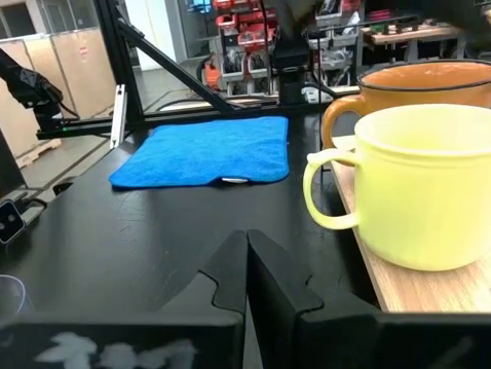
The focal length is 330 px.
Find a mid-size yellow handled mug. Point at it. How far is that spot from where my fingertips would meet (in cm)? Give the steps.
Where the fingertips would meet: at (243, 243), depth ≈ 10.9 cm
Mid-size yellow handled mug: at (432, 159), depth ≈ 17.9 cm
Ahead = object depth - fingertip depth = 17.9 - 10.9 = 7.0 cm
Right of the fingertips ≈ 11.0 cm
Down from the fingertips ≈ -3.3 cm
Total distance = sqrt(ahead^2 + right^2 + down^2) = sqrt(7.0^2 + 11.0^2 + (-3.3)^2) = 13.4 cm
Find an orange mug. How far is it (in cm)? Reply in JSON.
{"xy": [403, 90], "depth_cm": 26.0}
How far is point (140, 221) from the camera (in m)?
0.41
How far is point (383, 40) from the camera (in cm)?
209.0
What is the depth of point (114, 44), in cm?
69.6
